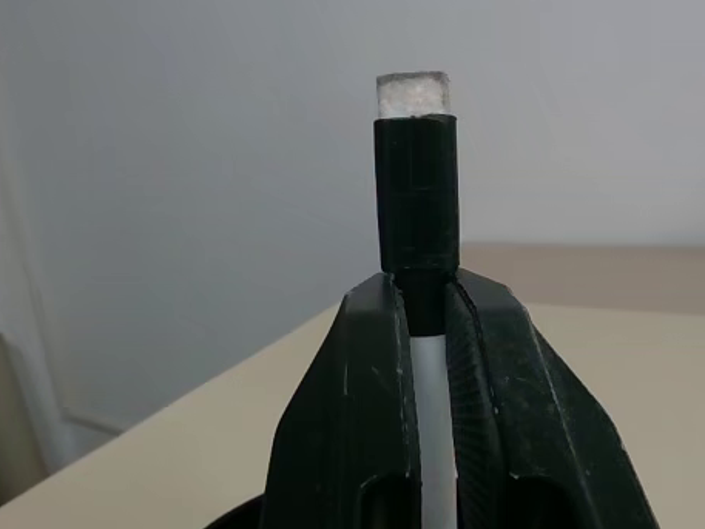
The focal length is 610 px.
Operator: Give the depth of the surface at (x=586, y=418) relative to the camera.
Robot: Approx. 0.065 metres
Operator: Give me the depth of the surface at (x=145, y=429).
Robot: Approx. 0.427 metres
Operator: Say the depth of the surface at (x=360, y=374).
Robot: Approx. 0.069 metres
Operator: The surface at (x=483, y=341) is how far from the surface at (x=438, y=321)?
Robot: Approx. 0.024 metres
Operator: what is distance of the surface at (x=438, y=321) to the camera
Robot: Approx. 0.097 metres
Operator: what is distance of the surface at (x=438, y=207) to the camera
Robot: Approx. 0.092 metres
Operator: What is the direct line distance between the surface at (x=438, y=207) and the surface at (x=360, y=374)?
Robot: Approx. 0.033 metres
